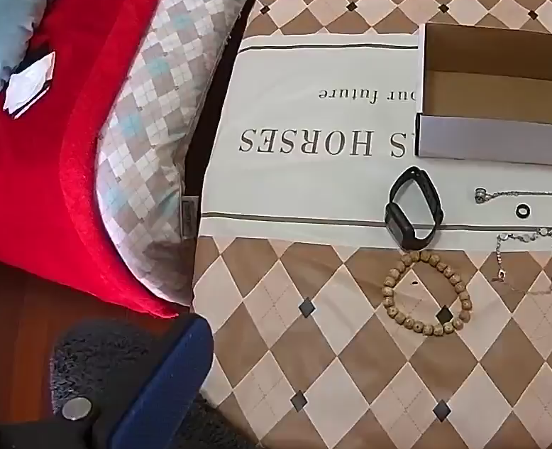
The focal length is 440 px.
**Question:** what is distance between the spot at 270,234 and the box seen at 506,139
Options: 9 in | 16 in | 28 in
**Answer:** 9 in

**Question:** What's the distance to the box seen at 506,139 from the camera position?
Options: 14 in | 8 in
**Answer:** 14 in

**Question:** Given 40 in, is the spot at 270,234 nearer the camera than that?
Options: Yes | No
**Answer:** Yes

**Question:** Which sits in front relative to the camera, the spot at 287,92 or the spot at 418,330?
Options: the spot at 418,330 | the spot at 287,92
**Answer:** the spot at 418,330

